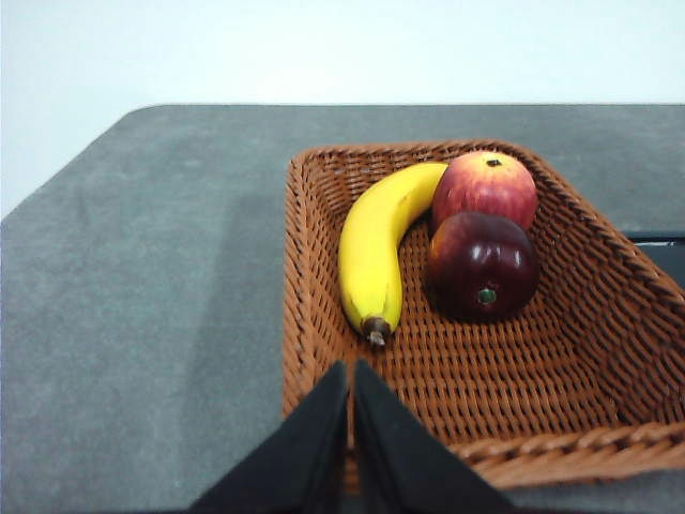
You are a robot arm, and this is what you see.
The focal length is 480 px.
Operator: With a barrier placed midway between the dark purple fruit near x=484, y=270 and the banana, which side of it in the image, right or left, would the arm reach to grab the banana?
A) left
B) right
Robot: A
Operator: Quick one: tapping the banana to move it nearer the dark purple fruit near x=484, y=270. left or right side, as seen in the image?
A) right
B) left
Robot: B
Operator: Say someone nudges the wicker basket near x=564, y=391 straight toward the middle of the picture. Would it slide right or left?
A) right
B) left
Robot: B
